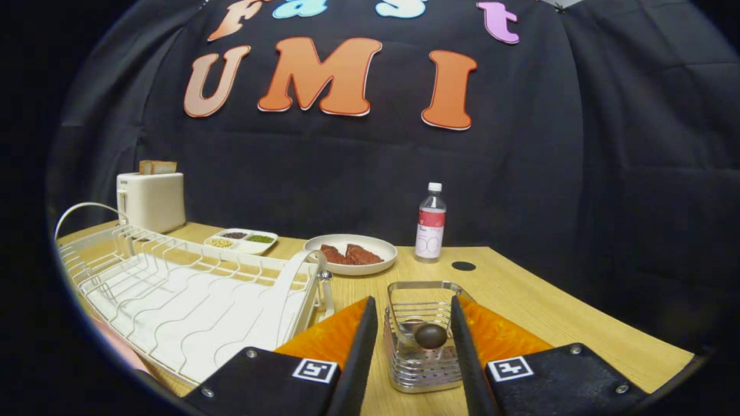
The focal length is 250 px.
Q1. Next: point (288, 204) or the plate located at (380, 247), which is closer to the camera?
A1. the plate located at (380, 247)

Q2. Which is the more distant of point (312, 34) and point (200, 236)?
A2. point (312, 34)

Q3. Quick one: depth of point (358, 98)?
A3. 64.1 cm

